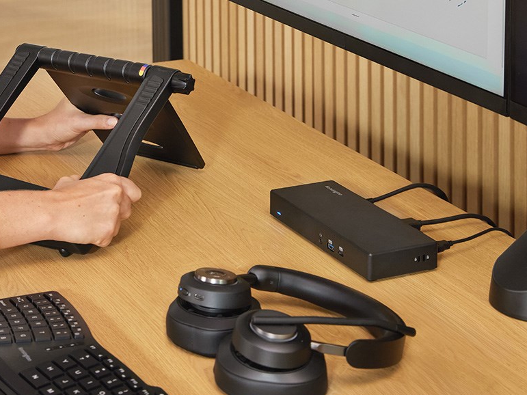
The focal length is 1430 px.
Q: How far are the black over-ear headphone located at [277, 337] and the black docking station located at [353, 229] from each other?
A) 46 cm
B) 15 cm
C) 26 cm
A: C
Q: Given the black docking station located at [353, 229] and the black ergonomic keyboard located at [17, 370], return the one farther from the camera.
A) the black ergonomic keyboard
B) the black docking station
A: B
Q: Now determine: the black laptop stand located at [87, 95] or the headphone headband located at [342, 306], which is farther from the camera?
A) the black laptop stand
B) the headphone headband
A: A
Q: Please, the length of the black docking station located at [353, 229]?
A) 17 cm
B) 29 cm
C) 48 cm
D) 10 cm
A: A
